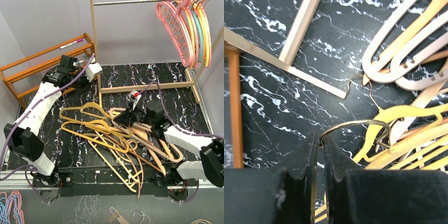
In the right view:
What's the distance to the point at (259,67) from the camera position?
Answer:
386 mm.
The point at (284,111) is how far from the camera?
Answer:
386 mm.
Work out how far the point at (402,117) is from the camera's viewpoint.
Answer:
341 mm.
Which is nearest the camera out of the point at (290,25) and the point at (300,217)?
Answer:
The point at (300,217).
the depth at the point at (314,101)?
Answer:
379 mm.
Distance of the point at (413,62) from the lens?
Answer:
324 mm.
